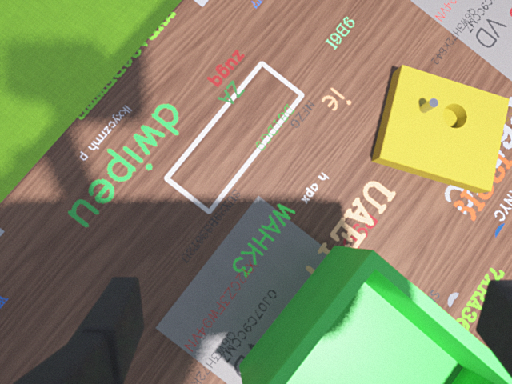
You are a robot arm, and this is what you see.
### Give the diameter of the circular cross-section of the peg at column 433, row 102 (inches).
~0.2 inches

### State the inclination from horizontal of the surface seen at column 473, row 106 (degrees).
~0 degrees

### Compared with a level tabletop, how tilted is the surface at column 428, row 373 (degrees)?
~0 degrees

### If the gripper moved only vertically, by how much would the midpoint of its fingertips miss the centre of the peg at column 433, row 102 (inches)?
~5.5 inches

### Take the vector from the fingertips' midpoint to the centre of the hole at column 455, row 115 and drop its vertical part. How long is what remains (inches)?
~6.0 inches

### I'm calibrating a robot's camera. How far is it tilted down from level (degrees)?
~82 degrees

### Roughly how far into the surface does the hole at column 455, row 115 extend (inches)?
~0.4 inches

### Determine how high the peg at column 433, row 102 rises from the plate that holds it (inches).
~0.5 inches

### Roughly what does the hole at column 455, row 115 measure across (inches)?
~0.6 inches

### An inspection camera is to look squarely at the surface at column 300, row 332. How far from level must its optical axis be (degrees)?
~0 degrees

